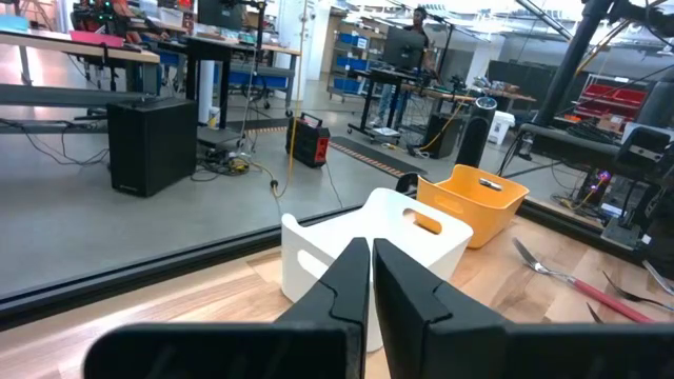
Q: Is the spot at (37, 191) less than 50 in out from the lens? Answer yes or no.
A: no
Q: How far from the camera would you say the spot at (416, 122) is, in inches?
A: 205.9 in, roughly.
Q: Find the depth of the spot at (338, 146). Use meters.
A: That's 4.164 m.
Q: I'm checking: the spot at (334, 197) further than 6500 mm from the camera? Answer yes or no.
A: no
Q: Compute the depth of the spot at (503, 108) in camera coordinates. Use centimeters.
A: Maybe 508.6 cm.
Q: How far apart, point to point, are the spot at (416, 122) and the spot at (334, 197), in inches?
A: About 116.1 in apart.
